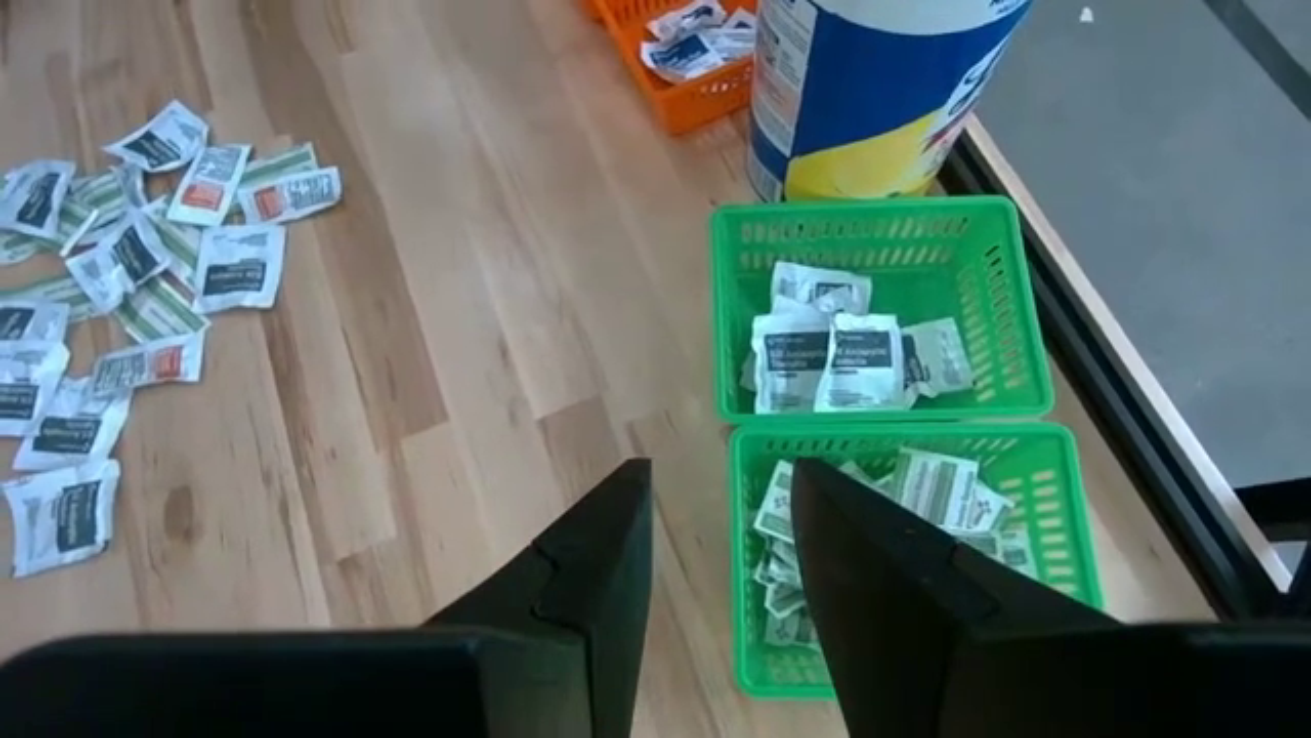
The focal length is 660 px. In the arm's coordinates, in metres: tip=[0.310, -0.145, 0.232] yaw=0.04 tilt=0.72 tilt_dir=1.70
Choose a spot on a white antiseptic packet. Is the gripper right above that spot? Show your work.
White antiseptic packet: at (238, 269)
Spot straight below the gripper: (726, 570)
Offset right in the image ≈ -0.289 m
Offset up in the image ≈ 0.172 m
Image right, in the arm's axes = (cos(yaw), sin(yaw)) = (cos(0.04), sin(0.04)) = (0.999, 0.040)
Image up, in the arm's axes = (-sin(yaw), cos(yaw)) = (-0.040, 0.999)
Move = offset right · image right + offset up · image up = -0.289 · (0.999, 0.040) + 0.172 · (-0.040, 0.999) = (-0.296, 0.160) m
New position = tip + move = (0.310, -0.145) + (-0.296, 0.160) = (0.014, 0.015) m
Distance to move = √((-0.296)² + 0.160²) = 0.336 m
Lined up (within 0.02 m)? 0.336 ≥ 0.02, so no
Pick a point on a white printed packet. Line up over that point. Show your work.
White printed packet: at (62, 501)
Spot straight below the gripper: (726, 570)
Offset right in the image ≈ -0.360 m
Offset up in the image ≈ 0.033 m
Image right, in the arm's axes = (cos(yaw), sin(yaw)) = (cos(0.04), sin(0.04)) = (0.999, 0.040)
Image up, in the arm's axes = (-sin(yaw), cos(yaw)) = (-0.040, 0.999)
Move = offset right · image right + offset up · image up = -0.360 · (0.999, 0.040) + 0.033 · (-0.040, 0.999) = (-0.361, 0.019) m
New position = tip + move = (0.310, -0.145) + (-0.361, 0.019) = (-0.051, -0.126) m
Distance to move = √((-0.361)² + 0.019²) = 0.361 m
Already lined up (within 0.02 m)? 0.361 ≥ 0.02, so no
